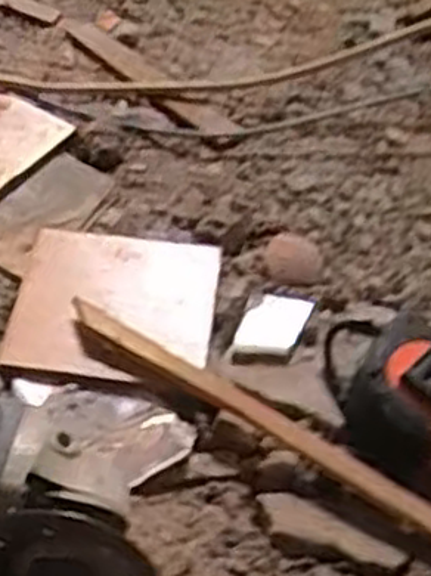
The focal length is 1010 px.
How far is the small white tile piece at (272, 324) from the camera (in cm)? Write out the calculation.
Edges: (231, 350), (315, 302)
Real span ≈ 6.4 cm
Span in pixels = √((315 - 231)² + (350 - 302)²) = 97 px
Depth = focal length × real span / span in pixels = 1010 × 6.4 / 97 = 66.6 cm
